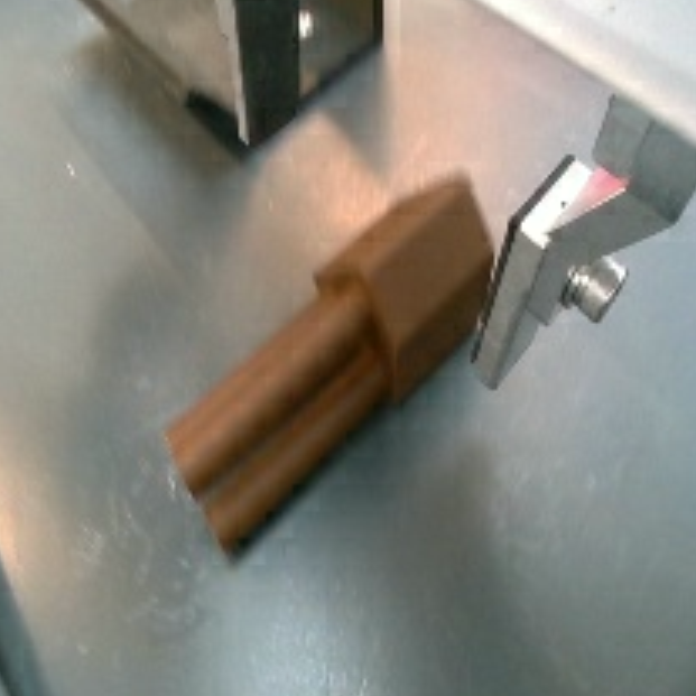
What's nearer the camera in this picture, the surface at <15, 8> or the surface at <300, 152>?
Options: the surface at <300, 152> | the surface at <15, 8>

the surface at <300, 152>

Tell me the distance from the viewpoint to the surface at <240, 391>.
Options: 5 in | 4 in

5 in

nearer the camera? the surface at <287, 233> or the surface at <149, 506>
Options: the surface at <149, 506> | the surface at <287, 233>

the surface at <149, 506>

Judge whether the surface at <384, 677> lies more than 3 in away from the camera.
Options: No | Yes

Yes

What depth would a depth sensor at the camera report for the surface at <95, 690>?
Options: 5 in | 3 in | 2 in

5 in

